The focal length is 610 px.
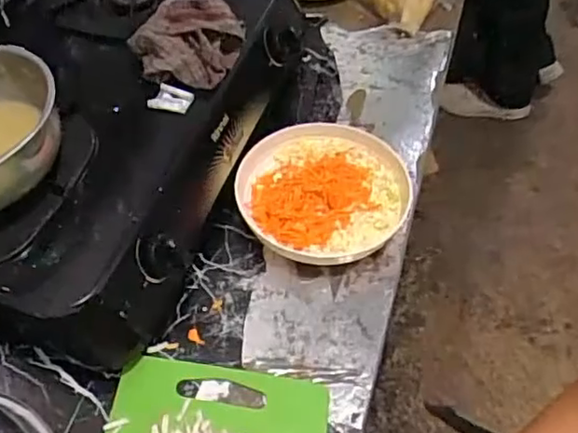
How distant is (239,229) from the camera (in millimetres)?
707

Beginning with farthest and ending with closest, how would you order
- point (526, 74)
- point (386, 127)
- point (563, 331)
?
point (526, 74) > point (563, 331) > point (386, 127)

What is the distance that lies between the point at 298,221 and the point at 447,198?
1.02 meters

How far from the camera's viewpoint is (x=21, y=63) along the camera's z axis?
0.59m

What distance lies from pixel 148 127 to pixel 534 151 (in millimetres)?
1428

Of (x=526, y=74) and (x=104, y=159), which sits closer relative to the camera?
(x=104, y=159)

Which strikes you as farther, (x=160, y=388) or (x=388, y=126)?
(x=388, y=126)

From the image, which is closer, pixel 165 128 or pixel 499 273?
pixel 165 128

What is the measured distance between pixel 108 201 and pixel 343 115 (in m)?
0.34

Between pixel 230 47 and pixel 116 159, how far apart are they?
19.0cm

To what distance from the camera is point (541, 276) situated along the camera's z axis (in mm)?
1546

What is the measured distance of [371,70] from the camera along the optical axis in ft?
2.80

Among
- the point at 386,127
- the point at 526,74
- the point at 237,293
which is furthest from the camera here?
the point at 526,74

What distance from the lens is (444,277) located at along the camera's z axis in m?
1.54

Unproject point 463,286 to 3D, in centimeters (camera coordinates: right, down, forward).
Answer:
(40.2, 16.3, 153.3)

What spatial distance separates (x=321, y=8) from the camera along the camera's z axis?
0.93 metres

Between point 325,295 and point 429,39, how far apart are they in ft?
1.42

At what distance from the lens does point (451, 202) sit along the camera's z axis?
1.61m

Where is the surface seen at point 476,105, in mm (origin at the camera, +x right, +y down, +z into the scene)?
(519, -315, 1819)

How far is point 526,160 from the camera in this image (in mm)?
1833

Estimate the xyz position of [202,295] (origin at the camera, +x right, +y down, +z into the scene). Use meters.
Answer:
(-0.094, 0.085, 0.655)

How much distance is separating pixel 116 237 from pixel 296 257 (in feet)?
0.63

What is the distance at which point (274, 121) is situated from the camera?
30.06 inches
